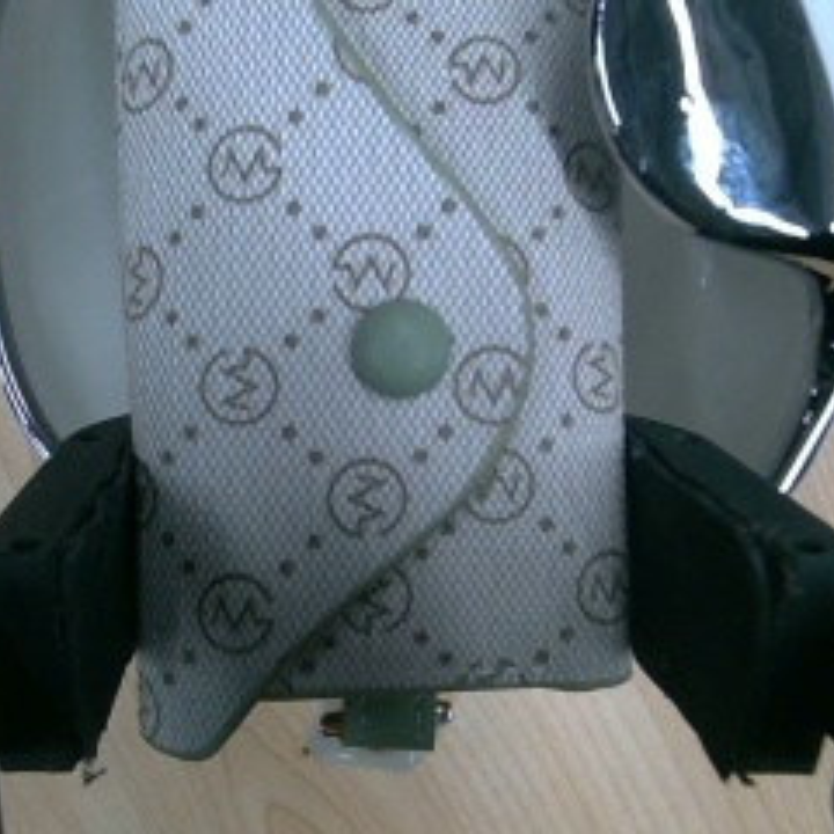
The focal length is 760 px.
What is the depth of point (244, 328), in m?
0.075
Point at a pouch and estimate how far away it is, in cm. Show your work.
Location: (363, 349)
Endpoints: (134, 379), (621, 368)
Apparent size = √((621 - 134)² + (379 - 368)²) = 487 px
Actual size ≈ 5.0 cm
Depth = focal length × actual size / apparent size = 760 × 5.0 / 487 = 7.8 cm
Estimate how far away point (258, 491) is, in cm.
7.7
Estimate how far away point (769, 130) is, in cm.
7.8
